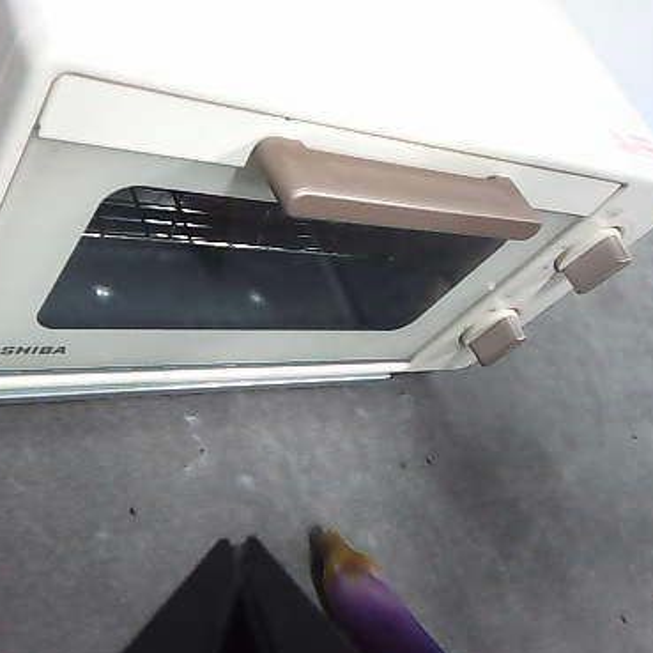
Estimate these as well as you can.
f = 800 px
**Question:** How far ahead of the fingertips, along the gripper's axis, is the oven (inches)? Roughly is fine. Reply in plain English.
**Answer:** Around 7 inches to go.

